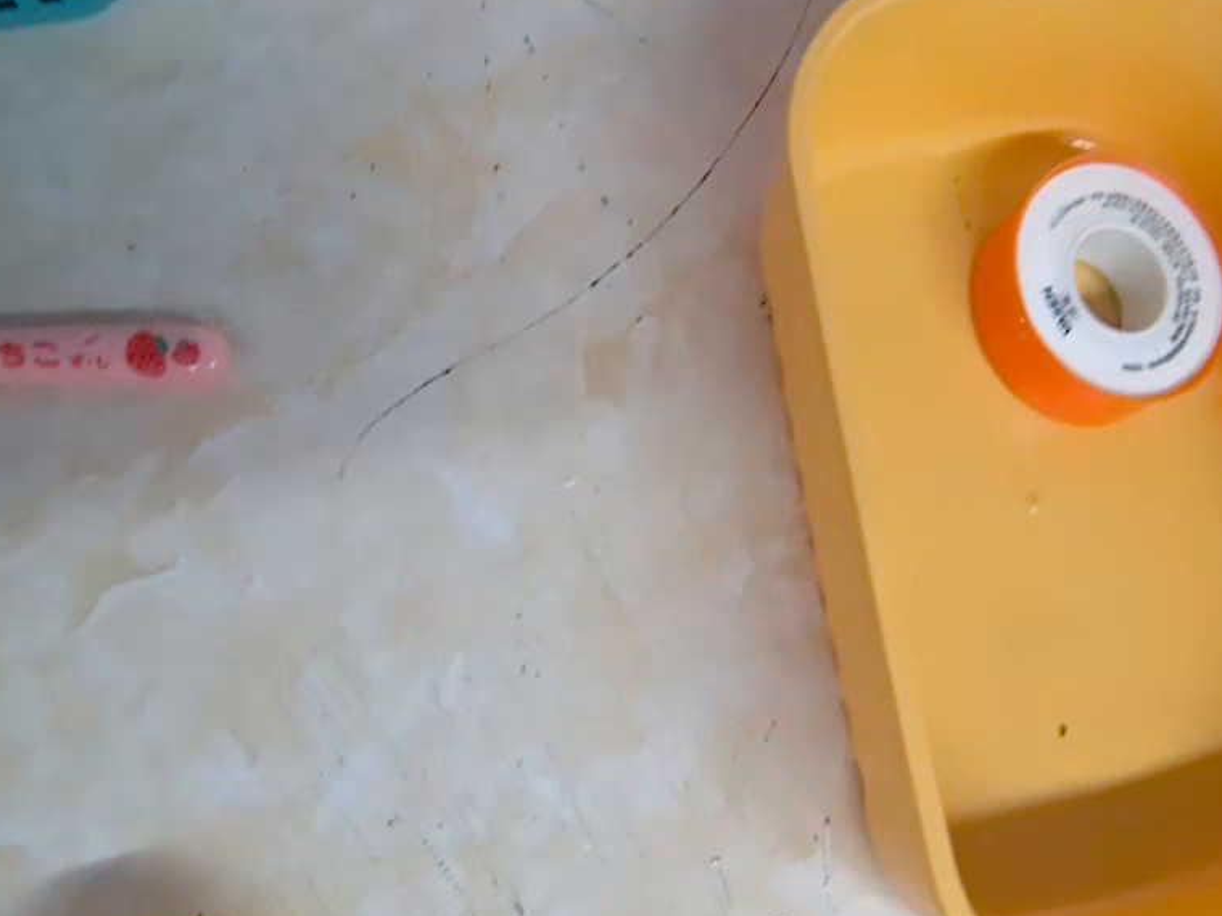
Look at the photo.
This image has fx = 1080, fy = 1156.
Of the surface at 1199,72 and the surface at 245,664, the surface at 1199,72 is higher.
